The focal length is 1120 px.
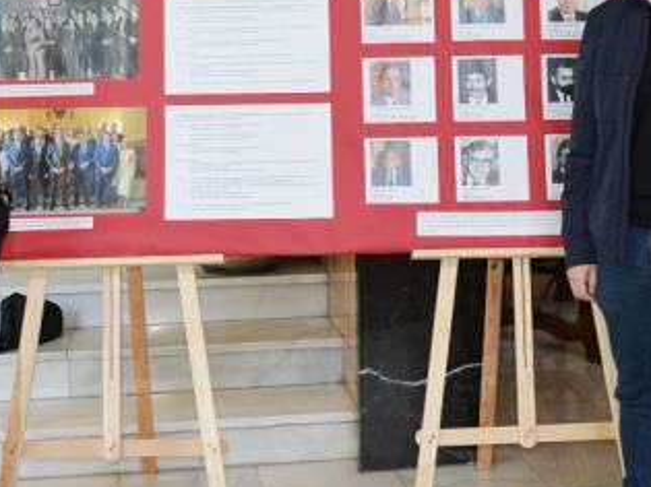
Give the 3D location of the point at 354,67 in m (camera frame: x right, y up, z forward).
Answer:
(0.07, 0.45, 2.83)

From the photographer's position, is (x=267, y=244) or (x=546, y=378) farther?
(x=546, y=378)

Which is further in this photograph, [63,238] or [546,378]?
[546,378]

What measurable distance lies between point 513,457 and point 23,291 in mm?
1855

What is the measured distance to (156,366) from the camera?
406 centimetres

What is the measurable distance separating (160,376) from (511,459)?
1258 mm

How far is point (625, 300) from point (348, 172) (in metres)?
0.74

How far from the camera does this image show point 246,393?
3967 mm

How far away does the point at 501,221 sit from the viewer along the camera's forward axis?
2.86 metres

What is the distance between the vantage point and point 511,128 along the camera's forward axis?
9.38 feet

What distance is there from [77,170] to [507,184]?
1083 millimetres

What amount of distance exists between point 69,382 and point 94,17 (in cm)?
161

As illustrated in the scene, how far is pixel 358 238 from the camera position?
2833 mm

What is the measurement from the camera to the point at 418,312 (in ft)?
11.7

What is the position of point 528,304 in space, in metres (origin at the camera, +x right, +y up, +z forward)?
(0.55, -0.17, 3.10)

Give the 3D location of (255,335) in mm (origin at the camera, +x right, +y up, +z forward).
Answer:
(-259, -337, 4165)

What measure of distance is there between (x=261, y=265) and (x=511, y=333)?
3.95ft

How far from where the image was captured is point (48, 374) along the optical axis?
3.95m

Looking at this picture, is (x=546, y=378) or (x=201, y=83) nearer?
(x=201, y=83)

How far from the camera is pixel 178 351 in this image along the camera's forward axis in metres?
4.06

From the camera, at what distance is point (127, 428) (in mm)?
3741
